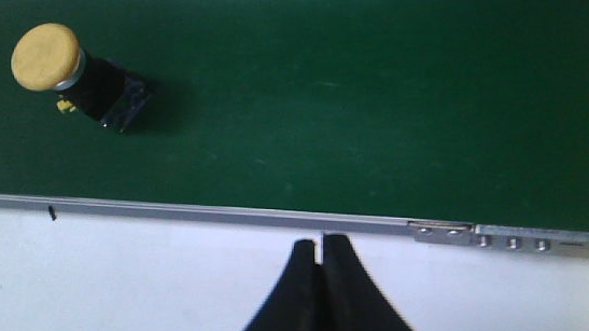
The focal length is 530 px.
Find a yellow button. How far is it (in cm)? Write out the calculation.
Position in the image: (46, 52)
Opposite edges: (13, 74), (75, 39)
Size in pixels = sqrt((75 - 13)^2 + (74 - 39)^2) = 71 px
Real size: about 3.9 cm
Depth = focal length * real size / size in pixels = 530 * 3.9 / 71 = 29.1 cm
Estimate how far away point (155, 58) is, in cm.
35.0
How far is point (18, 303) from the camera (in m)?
0.398
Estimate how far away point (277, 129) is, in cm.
31.7
